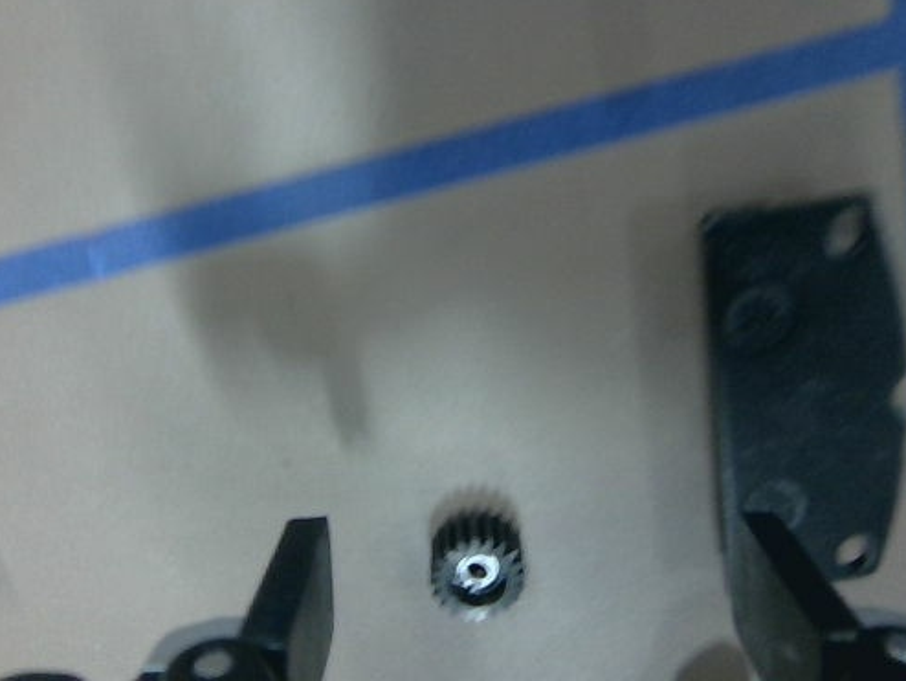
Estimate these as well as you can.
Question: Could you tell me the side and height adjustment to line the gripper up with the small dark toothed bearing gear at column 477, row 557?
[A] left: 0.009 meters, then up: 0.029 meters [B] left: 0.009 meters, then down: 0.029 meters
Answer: B

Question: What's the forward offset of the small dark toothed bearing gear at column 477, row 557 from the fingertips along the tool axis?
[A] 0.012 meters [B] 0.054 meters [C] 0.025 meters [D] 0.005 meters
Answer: B

